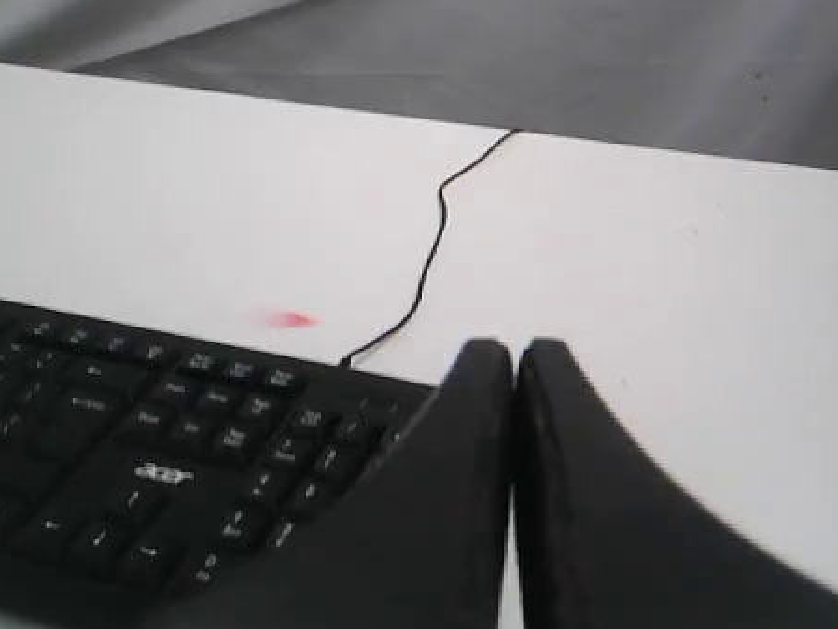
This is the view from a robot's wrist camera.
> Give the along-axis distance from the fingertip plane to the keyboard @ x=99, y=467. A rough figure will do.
about 19 cm
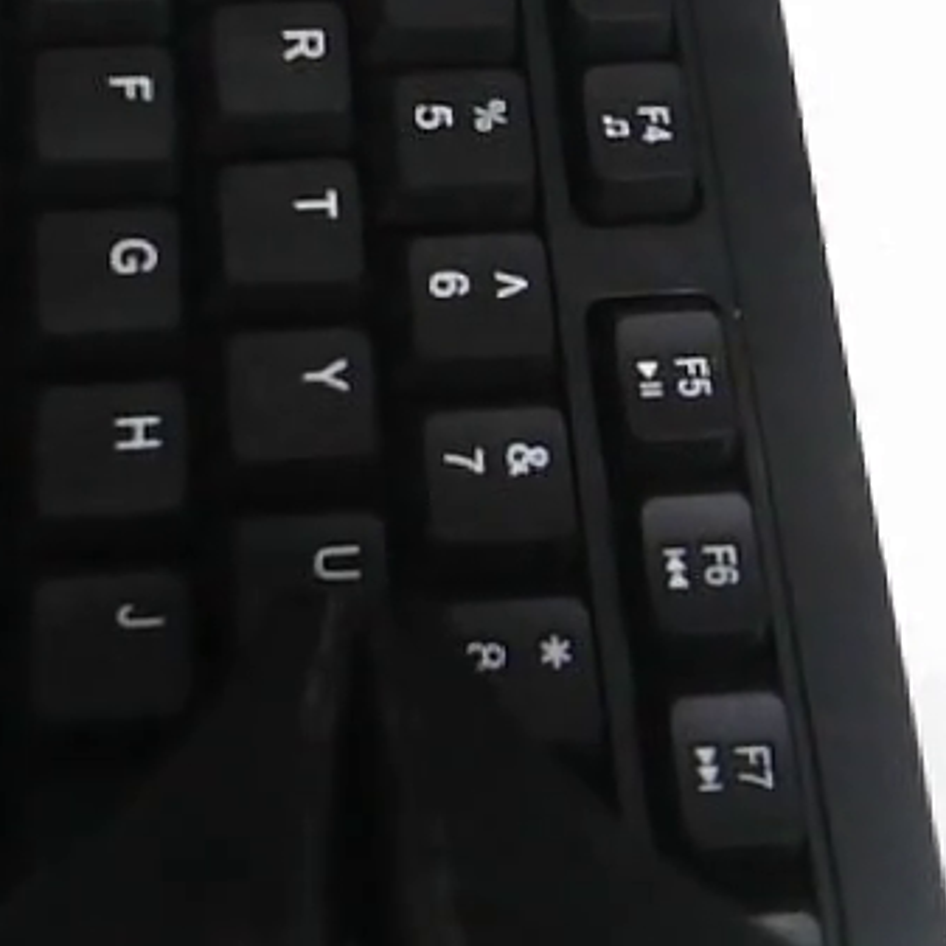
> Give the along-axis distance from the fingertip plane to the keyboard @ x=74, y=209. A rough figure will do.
about 4 cm
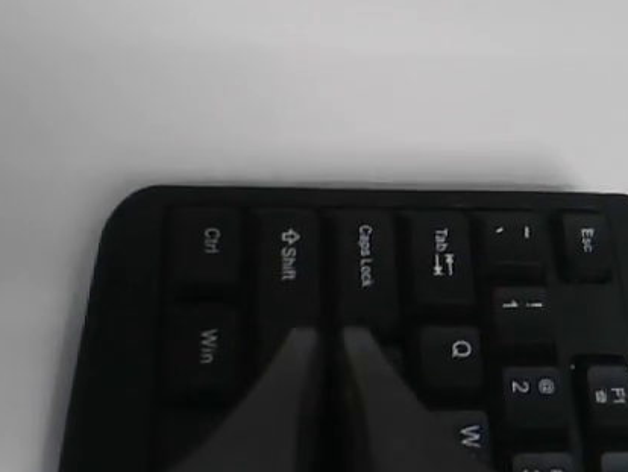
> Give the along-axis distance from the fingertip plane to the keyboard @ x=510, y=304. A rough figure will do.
about 6 cm
